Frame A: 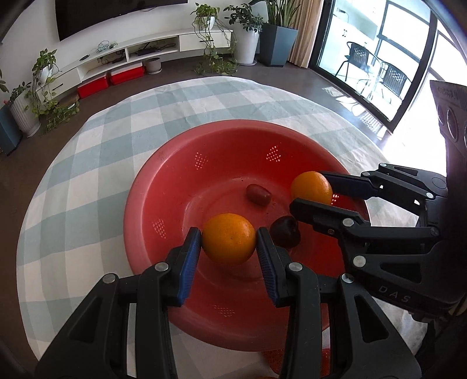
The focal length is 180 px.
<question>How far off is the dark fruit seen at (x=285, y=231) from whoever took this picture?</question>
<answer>14.7 centimetres</answer>
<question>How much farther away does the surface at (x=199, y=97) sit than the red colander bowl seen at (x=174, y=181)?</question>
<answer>14.9 centimetres</answer>
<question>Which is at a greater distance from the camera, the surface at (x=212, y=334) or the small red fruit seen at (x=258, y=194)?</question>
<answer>the small red fruit seen at (x=258, y=194)</answer>
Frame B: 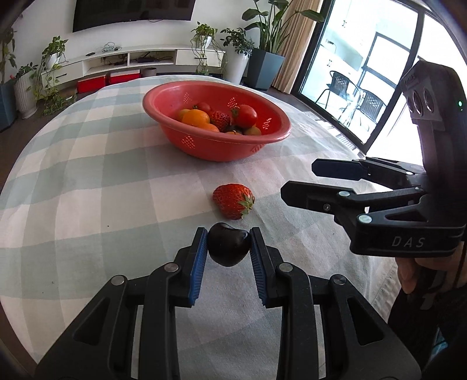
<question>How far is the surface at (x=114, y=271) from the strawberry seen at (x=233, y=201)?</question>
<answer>11.6 centimetres</answer>
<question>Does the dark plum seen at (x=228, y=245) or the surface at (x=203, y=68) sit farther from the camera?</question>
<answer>the surface at (x=203, y=68)</answer>
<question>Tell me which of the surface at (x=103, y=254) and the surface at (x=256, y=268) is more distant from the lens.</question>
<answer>the surface at (x=103, y=254)</answer>
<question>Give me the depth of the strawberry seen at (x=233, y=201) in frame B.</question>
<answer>15.2 centimetres</answer>
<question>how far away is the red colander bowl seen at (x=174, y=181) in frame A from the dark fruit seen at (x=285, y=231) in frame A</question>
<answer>10.7 centimetres</answer>
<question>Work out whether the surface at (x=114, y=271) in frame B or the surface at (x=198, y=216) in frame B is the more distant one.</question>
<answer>the surface at (x=198, y=216) in frame B</answer>
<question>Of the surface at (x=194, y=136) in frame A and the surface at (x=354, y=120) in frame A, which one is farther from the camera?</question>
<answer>the surface at (x=354, y=120) in frame A</answer>
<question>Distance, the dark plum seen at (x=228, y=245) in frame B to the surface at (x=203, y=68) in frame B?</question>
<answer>200.7 centimetres</answer>
